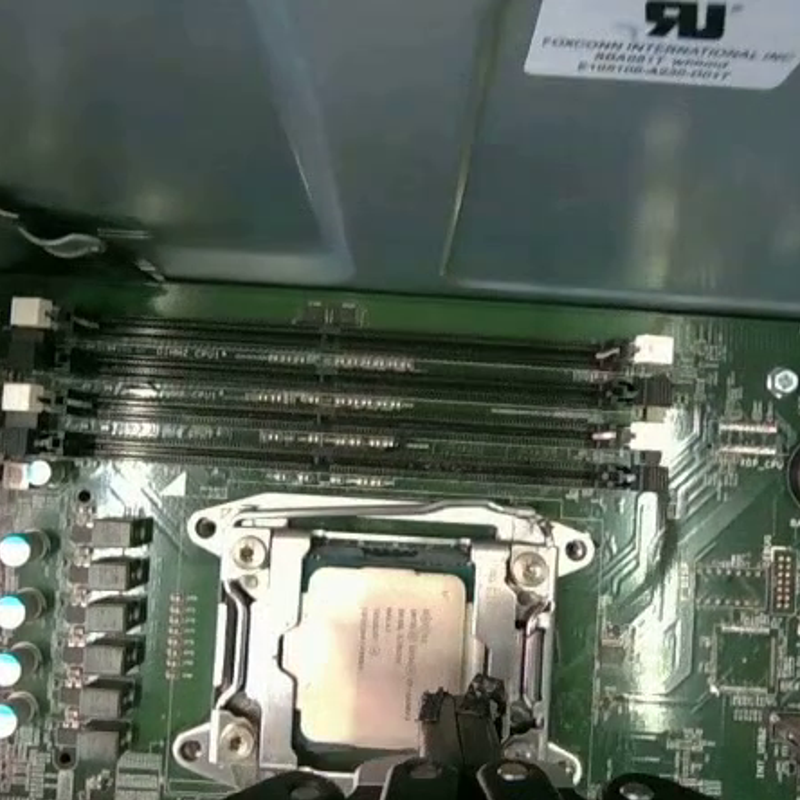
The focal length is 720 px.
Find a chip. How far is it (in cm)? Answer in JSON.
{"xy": [375, 644], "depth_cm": 17.5}
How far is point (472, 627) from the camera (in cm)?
17.6
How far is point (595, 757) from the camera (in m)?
0.183
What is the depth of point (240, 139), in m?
0.111
